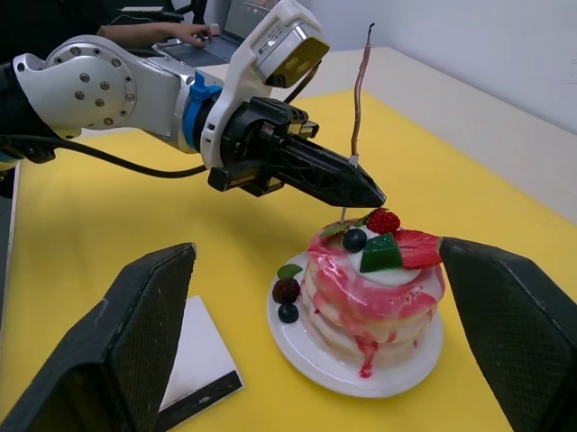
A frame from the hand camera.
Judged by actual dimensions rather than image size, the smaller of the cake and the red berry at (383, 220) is the red berry.
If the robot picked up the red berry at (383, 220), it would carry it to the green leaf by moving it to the left in the frame.
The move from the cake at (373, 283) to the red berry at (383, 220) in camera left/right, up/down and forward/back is 0.01 m right, 0.03 m up and 0.02 m forward.
